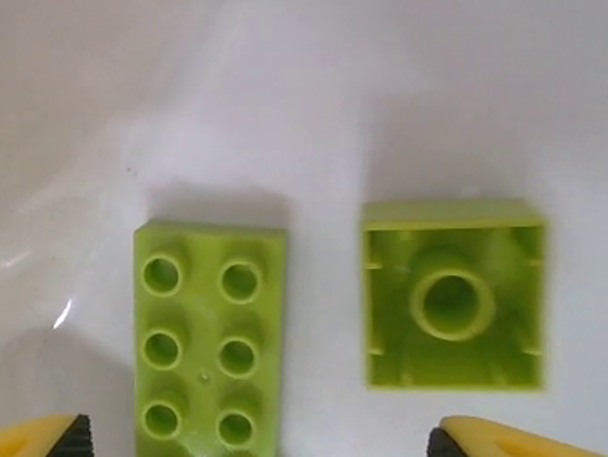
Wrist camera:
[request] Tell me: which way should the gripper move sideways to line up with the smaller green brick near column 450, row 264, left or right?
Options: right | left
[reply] right
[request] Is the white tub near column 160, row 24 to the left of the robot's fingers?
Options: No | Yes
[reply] Yes
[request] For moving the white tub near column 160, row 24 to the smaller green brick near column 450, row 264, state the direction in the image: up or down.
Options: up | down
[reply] down
